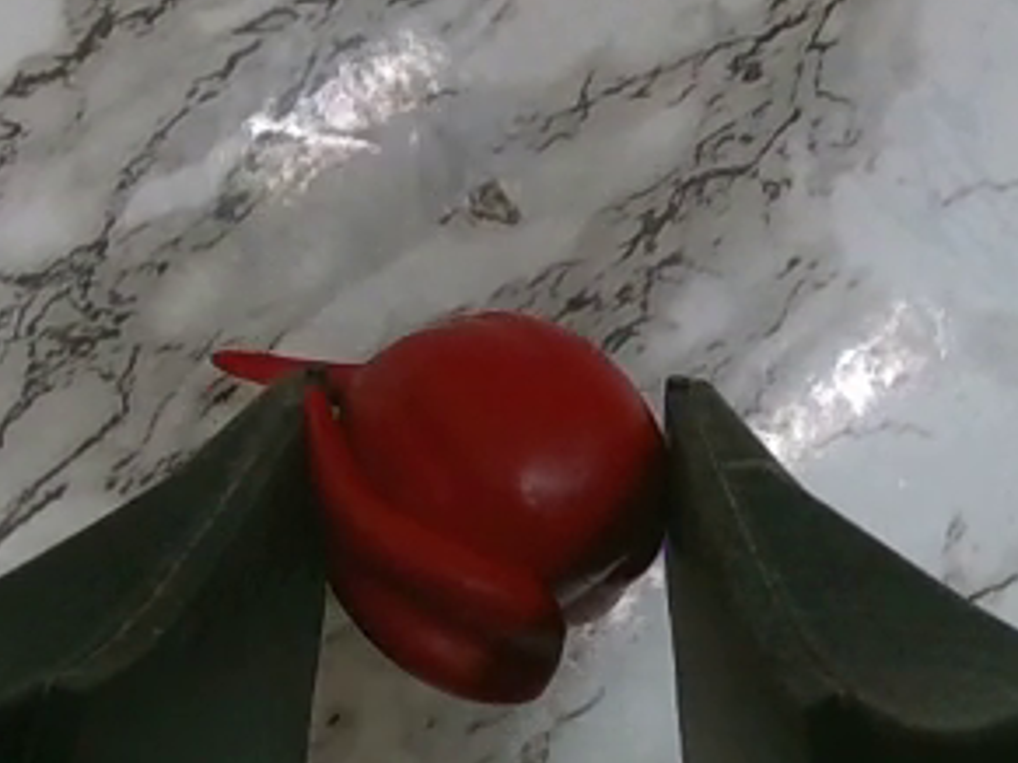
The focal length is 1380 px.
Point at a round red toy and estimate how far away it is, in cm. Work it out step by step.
Position in the image: (484, 460)
Opposite edges: (330, 549), (632, 388)
Size in pixels = sqrt((632 - 330)^2 + (549 - 388)^2) = 342 px
Physical size: about 3.3 cm
Distance from the camera = focal length * physical size / size in pixels = 1380 * 3.3 / 342 = 13.3 cm
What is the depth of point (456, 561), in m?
0.122
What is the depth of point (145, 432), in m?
0.165
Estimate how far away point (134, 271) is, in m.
0.167
